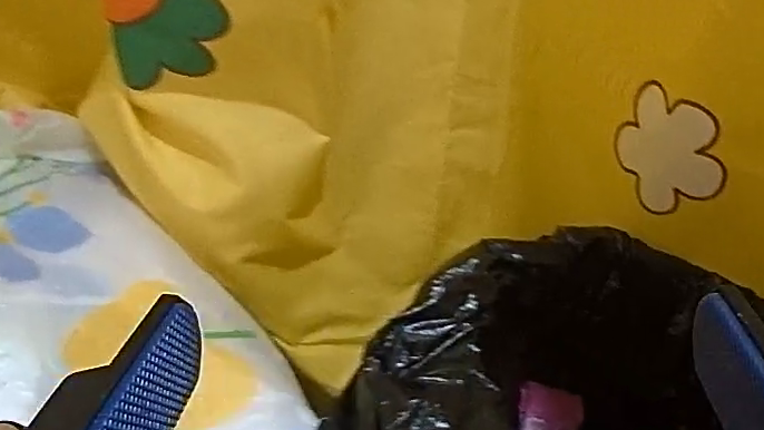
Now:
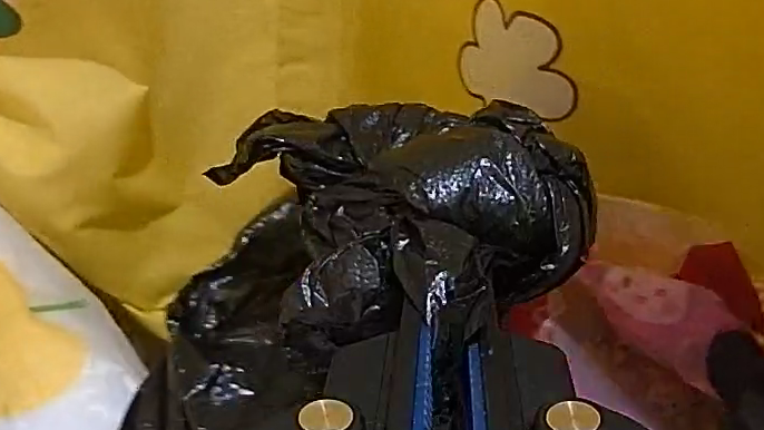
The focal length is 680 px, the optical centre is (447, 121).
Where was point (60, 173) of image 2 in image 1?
[234, 209]
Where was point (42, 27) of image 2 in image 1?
[234, 71]
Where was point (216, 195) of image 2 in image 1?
[372, 242]
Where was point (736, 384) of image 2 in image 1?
moved
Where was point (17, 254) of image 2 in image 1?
[187, 281]
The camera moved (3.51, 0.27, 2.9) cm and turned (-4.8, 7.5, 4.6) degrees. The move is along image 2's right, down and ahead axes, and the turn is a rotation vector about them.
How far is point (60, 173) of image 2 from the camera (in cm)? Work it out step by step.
In image 1: (234, 209)
Lens distortion: too large to triangulate
Depth: about 26.5 cm
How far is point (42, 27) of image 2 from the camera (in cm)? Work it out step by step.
In image 1: (234, 71)
Lens distortion: too large to triangulate
Depth: about 24.5 cm
